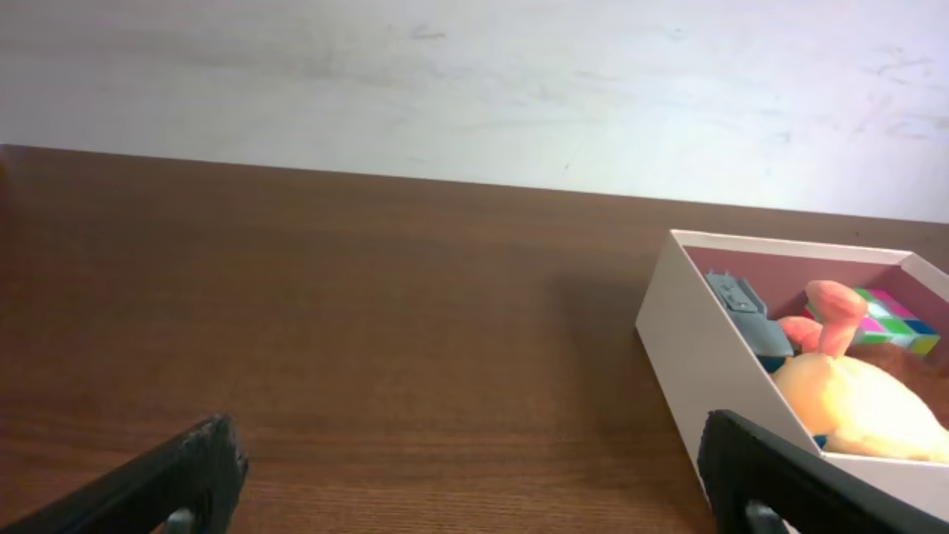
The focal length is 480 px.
TCP to the multicoloured puzzle cube @ (x=891, y=325) along tool axis:
217 millimeters
the multicoloured puzzle cube @ (x=891, y=325) side relative to gripper (left/right):
Right
